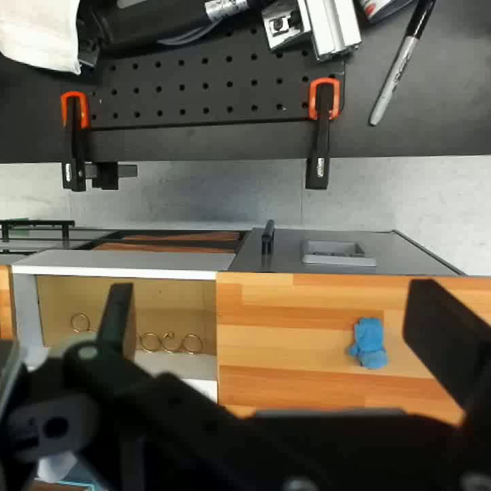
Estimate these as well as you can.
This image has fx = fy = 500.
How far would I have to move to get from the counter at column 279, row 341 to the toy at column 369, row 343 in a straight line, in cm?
12.3
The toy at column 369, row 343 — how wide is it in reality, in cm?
4.2
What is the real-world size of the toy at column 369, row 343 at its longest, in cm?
6.6
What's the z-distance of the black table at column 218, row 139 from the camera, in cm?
70.7
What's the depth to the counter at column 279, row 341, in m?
0.708
